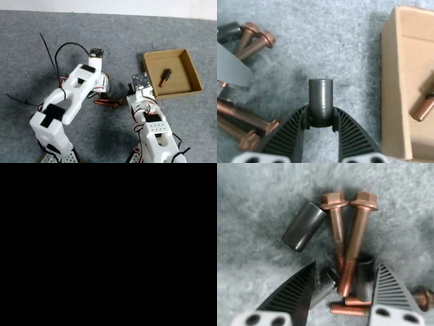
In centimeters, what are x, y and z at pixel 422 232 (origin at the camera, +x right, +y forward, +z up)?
(7.1, 11.3, 0.9)

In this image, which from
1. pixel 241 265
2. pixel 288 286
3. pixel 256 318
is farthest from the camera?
pixel 241 265

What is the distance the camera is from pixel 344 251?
0.364 ft

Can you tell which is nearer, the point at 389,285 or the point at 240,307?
the point at 389,285

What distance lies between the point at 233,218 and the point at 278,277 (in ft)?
0.186

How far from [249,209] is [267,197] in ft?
0.052

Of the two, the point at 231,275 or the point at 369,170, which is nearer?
the point at 369,170

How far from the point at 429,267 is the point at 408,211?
5.0 cm

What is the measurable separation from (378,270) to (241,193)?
111 millimetres

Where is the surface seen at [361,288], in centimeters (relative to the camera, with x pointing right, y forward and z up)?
(2.8, 11.6, -3.3)

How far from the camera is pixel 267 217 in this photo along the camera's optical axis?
0.112 m

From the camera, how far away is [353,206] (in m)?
0.109

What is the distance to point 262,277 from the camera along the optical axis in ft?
0.417

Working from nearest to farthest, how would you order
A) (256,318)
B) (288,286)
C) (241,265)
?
(256,318)
(288,286)
(241,265)

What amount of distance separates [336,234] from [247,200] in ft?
0.221

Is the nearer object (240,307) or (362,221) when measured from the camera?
(362,221)

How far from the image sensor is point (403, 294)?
3.27 inches

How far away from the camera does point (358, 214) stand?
0.325ft

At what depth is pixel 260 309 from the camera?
0.081 metres

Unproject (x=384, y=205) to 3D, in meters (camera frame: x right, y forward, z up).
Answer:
(0.042, 0.108, 0.028)

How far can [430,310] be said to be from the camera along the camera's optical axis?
13.4 centimetres

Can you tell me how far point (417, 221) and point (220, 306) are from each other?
0.584 ft

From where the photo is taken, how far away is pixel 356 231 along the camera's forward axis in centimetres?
10.3
